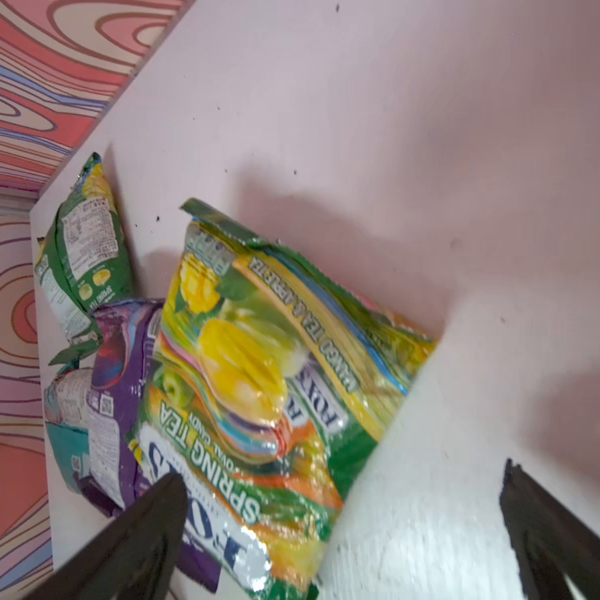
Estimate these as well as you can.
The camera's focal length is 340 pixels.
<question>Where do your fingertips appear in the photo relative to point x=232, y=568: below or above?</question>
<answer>above</answer>
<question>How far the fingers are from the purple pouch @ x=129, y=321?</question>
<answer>18 cm</answer>
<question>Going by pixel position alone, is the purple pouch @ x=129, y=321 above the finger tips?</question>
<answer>yes</answer>
